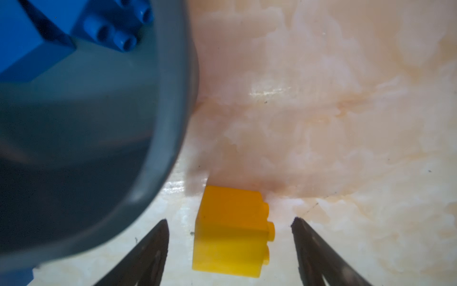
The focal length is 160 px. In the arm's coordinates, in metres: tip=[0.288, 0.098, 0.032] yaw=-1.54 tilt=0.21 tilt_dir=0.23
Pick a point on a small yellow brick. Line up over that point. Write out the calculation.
Small yellow brick: pixel (230, 230)
Spot straight below the gripper: (228, 228)
Gap right in the image ≈ 0.001 m
Gap up in the image ≈ 0.008 m
Image right, in the arm's axes = (cos(yaw), sin(yaw)) = (cos(-1.54), sin(-1.54)) = (0.031, -1.000)
Image up, in the arm's axes = (-sin(yaw), cos(yaw)) = (1.000, 0.031)
Move = gap right × image right + gap up × image up = 0.001 × (0.031, -1.000) + 0.008 × (1.000, 0.031) = (0.008, -0.001) m
New position = tip + move = (0.288, 0.098) + (0.008, -0.001) = (0.296, 0.097) m
Length of the move = √(0.008² + (-0.001)²) = 0.008 m
Already lined up (within 0.02 m)? 0.008 < 0.02, so yes
